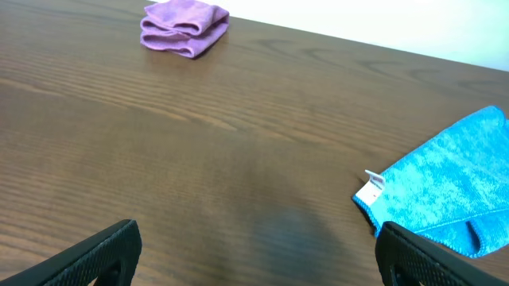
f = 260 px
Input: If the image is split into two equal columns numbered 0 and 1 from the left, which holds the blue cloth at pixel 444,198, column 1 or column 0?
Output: column 1
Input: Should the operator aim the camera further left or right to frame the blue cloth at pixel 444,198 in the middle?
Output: right
